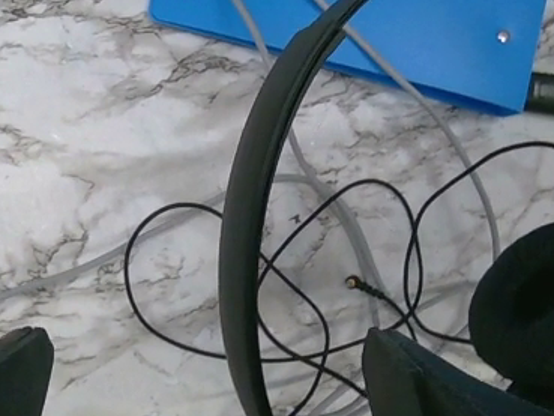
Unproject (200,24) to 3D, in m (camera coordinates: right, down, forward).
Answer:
(-0.043, -0.101, 0.335)

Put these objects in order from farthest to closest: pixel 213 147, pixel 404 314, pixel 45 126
pixel 404 314, pixel 213 147, pixel 45 126

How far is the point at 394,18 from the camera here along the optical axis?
0.355 meters

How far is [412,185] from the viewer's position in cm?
37.2

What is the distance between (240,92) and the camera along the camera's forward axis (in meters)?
0.346

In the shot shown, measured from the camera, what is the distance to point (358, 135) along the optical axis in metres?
0.364

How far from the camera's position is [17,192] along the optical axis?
31.1 cm

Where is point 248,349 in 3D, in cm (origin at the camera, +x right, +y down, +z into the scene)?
(-0.7, 3.7, 15.0)

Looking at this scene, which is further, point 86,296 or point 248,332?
point 86,296

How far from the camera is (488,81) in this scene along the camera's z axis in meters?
0.365

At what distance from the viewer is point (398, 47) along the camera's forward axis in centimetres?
35.5

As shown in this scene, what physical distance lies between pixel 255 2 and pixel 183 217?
0.414 ft

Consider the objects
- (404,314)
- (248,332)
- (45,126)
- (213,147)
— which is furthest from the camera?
(404,314)

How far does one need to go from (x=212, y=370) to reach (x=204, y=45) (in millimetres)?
186

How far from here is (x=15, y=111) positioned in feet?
1.027

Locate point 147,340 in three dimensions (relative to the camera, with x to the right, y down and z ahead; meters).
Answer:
(-0.073, 0.075, 0.325)

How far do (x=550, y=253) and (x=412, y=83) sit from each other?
0.520 ft

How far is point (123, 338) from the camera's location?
321mm

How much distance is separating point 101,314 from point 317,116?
0.558ft

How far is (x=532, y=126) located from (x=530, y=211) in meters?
0.054

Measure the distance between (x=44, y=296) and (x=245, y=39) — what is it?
0.181 m

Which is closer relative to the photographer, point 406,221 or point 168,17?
point 168,17

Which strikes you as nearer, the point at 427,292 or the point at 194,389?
the point at 194,389
